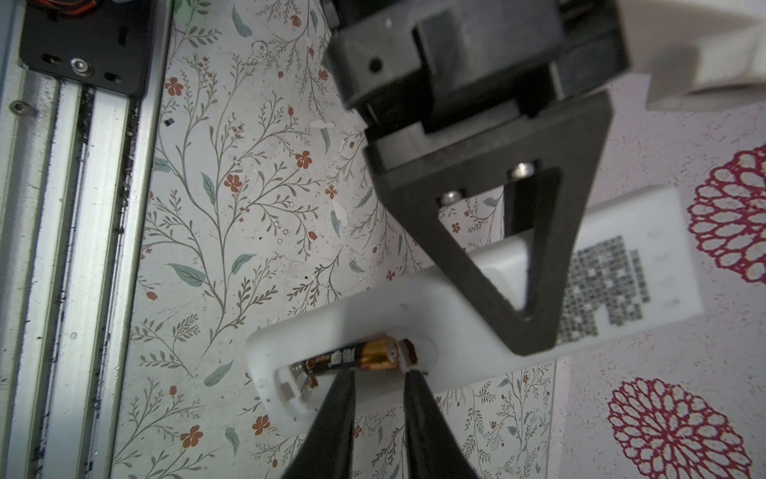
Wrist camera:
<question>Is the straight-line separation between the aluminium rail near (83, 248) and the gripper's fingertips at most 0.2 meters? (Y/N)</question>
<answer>N</answer>
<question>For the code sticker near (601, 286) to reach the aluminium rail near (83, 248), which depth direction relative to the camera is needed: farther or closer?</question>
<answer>Farther</answer>
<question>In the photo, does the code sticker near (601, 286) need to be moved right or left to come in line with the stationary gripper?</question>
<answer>Left</answer>
